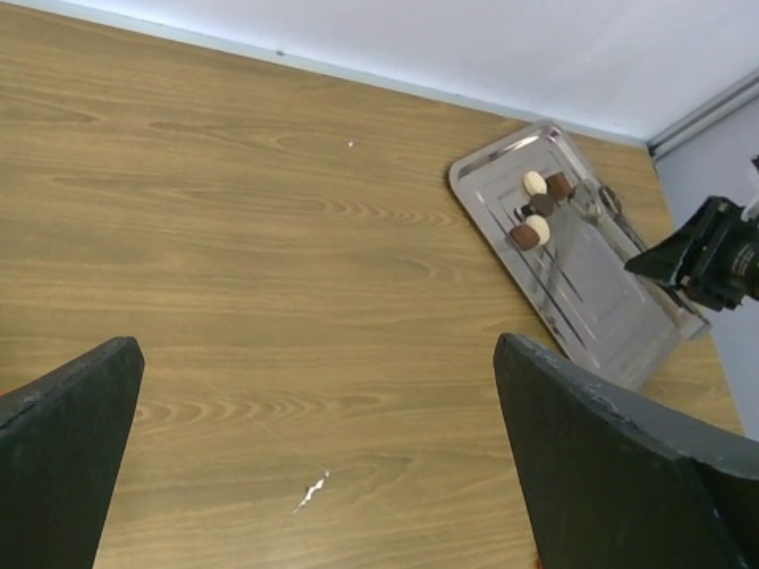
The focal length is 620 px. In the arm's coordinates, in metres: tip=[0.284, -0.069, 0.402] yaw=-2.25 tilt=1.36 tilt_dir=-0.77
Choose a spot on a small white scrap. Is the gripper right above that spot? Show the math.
Small white scrap: at (311, 492)
Spot straight below the gripper: (121, 509)
Offset right in the image: about 0.159 m
Offset up in the image: about 0.021 m
Image right, in the arm's axes = (cos(yaw), sin(yaw)) = (cos(-2.25), sin(-2.25)) = (-0.628, -0.778)
Image up, in the arm's axes = (-sin(yaw), cos(yaw)) = (0.778, -0.628)
Move = offset right * image right + offset up * image up = 0.159 * (-0.628, -0.778) + 0.021 * (0.778, -0.628) = (-0.084, -0.137) m
New position = tip + move = (0.284, -0.069) + (-0.084, -0.137) = (0.200, -0.206) m
Distance to move = sqrt((-0.084)^2 + (-0.137)^2) = 0.161 m
Lined up (within 0.02 m)? 0.161 >= 0.02, so no
